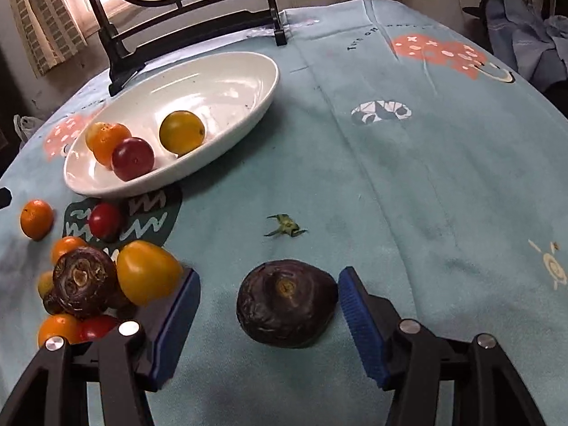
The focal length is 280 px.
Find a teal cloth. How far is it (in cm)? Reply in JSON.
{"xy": [446, 193], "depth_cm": 14.9}
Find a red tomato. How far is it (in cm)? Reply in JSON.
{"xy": [92, 328], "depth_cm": 12.0}
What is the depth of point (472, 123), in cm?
18.1
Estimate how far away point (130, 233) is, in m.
0.20
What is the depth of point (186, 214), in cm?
19.8
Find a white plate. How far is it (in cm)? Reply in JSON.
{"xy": [228, 89], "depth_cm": 30.9}
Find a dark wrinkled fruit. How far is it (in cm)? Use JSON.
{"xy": [286, 299], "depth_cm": 11.7}
